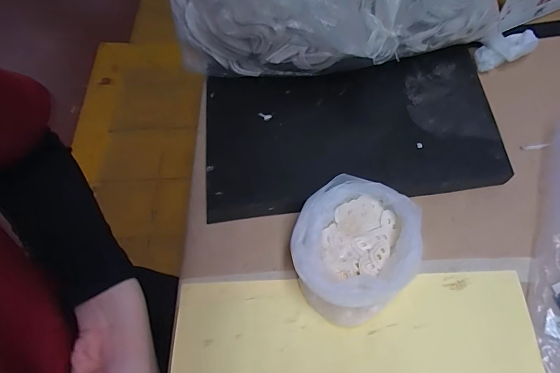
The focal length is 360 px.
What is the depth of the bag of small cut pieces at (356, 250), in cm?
32.2
